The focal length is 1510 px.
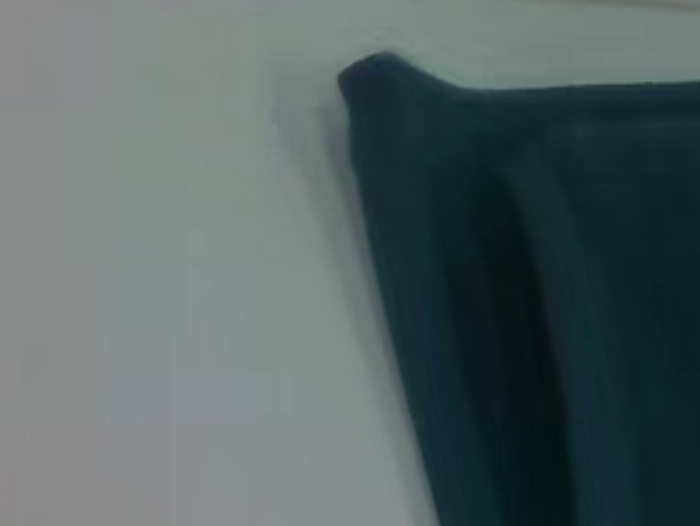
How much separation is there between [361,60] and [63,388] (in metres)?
0.091

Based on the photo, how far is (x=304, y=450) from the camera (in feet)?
0.820

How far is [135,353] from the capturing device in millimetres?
253

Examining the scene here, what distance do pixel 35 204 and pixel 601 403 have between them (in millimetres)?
104

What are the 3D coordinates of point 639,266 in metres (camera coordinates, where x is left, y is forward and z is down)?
(-0.054, 0.279, 0.001)

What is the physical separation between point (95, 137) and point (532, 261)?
8.3 cm

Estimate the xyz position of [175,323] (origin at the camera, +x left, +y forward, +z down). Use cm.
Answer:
(3.0, 25.8, 1.0)

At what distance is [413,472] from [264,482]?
2.5 centimetres

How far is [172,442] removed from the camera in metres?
0.245

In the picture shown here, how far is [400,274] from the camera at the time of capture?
0.269 meters

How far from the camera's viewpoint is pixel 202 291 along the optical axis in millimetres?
263

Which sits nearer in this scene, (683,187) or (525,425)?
(525,425)

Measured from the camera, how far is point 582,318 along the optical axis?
0.882ft

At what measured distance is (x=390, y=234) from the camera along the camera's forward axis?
274mm

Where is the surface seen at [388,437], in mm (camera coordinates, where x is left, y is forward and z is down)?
(-6, 255, 30)

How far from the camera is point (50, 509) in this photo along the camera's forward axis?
234mm

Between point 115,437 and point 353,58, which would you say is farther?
point 353,58

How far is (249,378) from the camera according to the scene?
25.5cm

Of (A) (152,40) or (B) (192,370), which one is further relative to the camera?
(A) (152,40)

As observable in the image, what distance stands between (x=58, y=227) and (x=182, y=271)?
0.074 feet

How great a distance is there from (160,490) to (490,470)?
5.4cm
